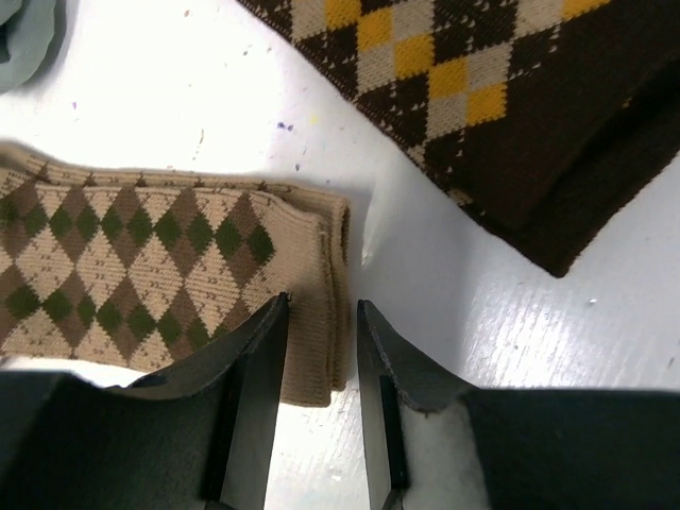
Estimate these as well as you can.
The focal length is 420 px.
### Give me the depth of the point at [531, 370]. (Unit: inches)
5.4 inches

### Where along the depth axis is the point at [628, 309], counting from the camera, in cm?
12.8 centimetres

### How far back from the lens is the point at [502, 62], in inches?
4.9 inches

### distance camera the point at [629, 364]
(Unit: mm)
130 millimetres

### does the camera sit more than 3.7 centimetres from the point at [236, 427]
yes

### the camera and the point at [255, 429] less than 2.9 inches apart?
no

